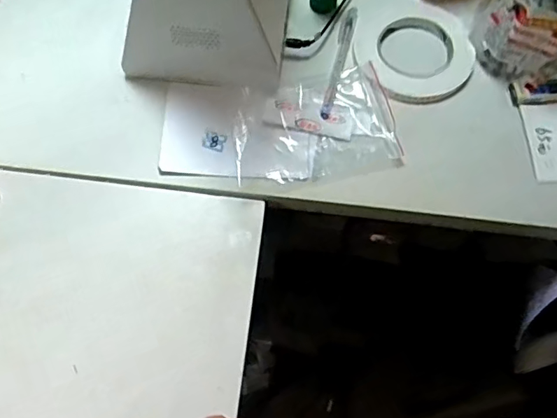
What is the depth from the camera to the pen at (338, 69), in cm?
53.2
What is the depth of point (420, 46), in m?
0.527
